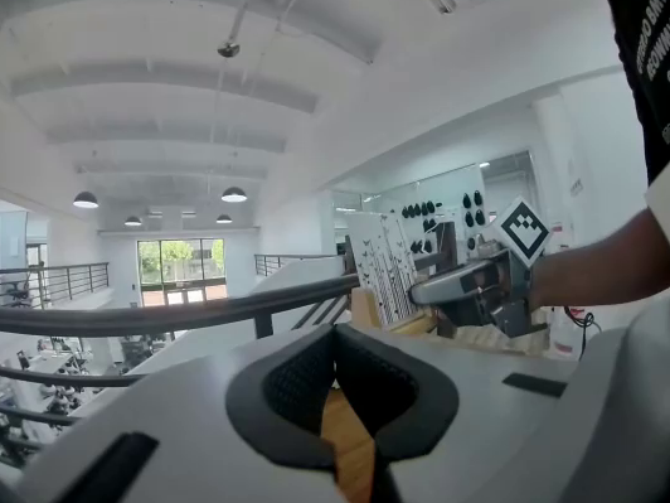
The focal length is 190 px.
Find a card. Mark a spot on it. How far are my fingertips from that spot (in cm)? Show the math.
Where the fingertips would meet: at (343, 319), depth ≈ 11.0 cm
Card: at (382, 264), depth ≈ 20.6 cm
Forward = object depth − fingertip depth = 20.6 − 11.0 = 9.6 cm
Right of the fingertips ≈ 4.9 cm
Down from the fingertips ≈ -1.7 cm
Total distance = √(forward² + right² + down²) = √(9.6² + 4.9² + (-1.7)²) = 10.9 cm
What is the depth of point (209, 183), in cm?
524.0
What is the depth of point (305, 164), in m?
3.683
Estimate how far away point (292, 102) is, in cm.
300.4
